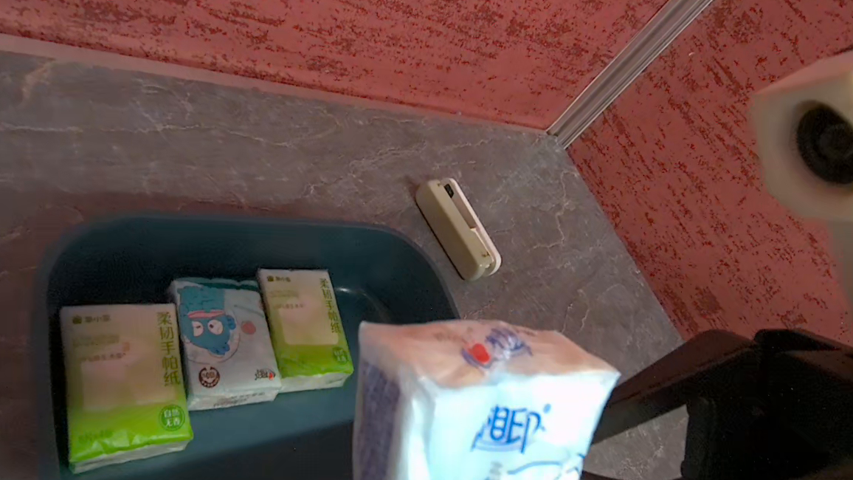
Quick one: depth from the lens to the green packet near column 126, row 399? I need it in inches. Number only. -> 9.6
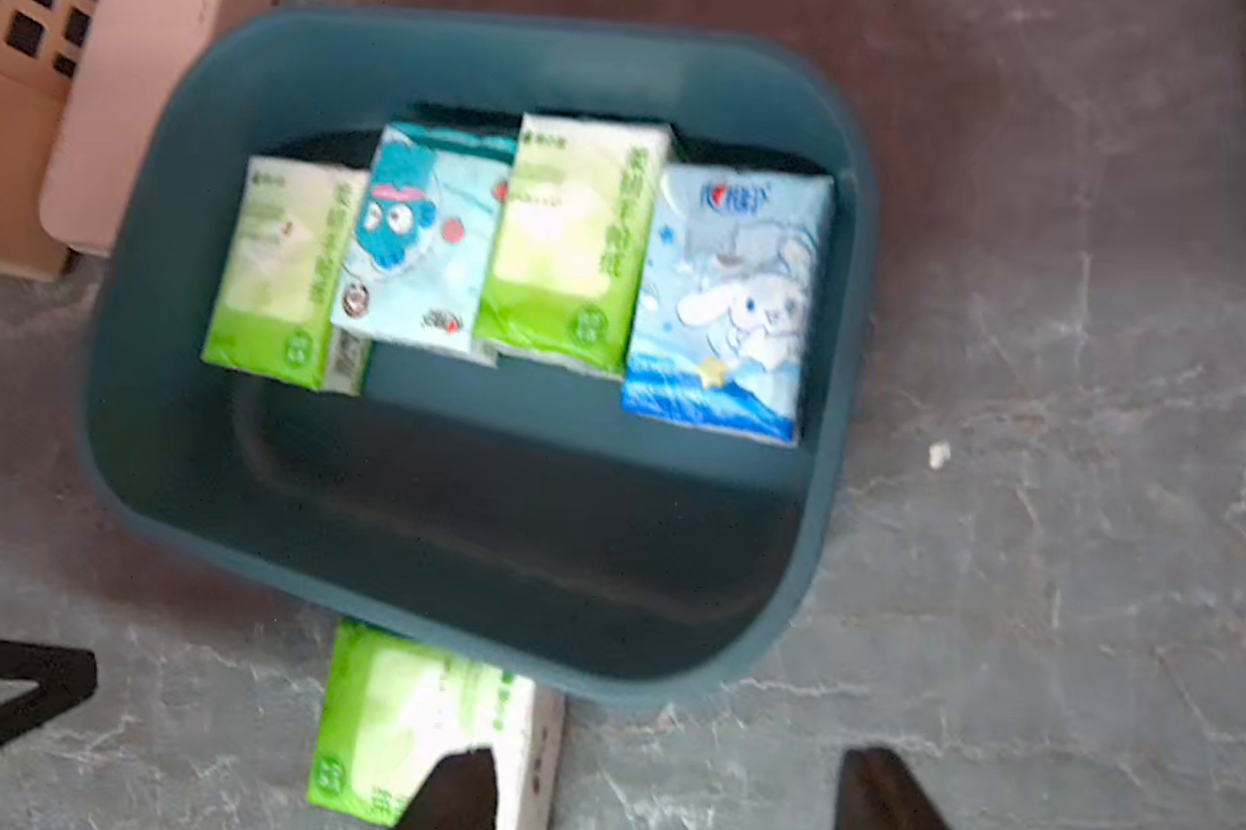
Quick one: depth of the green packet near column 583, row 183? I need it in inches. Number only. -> 11.2
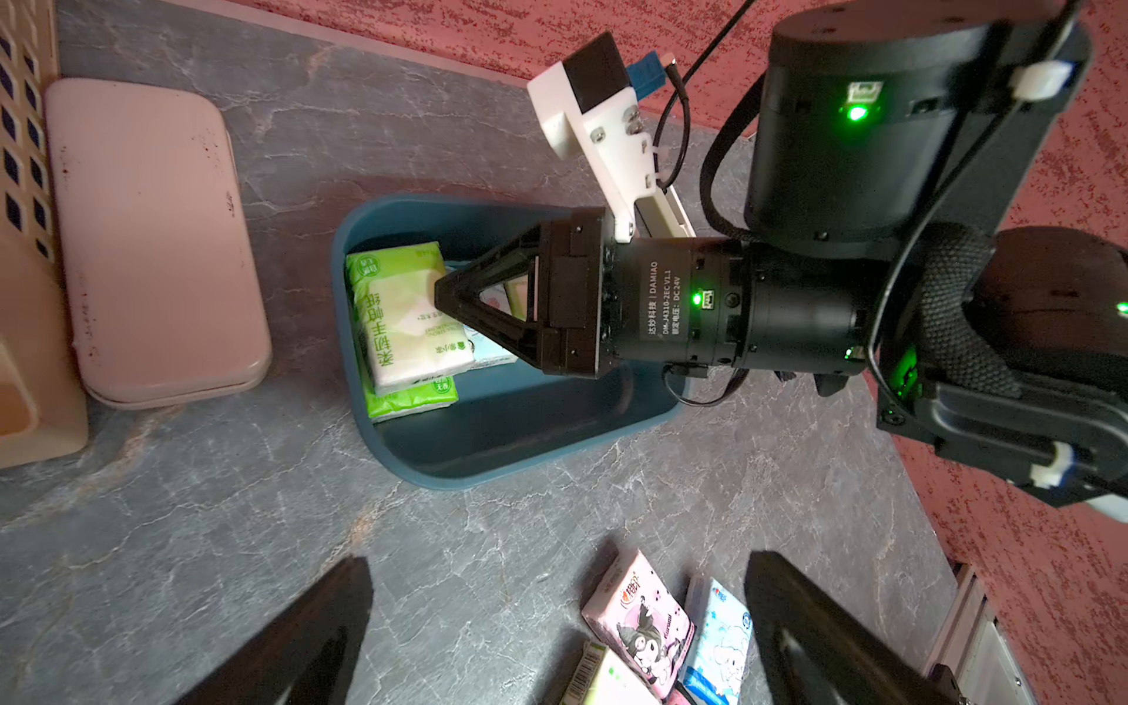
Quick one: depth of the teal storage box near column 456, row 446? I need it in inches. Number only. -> 10.4
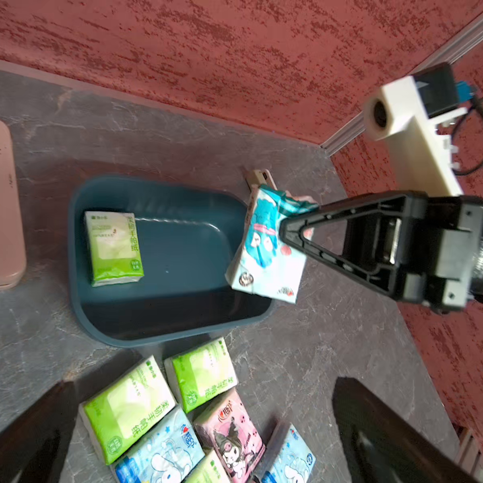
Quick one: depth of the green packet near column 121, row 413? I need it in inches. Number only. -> 9.5
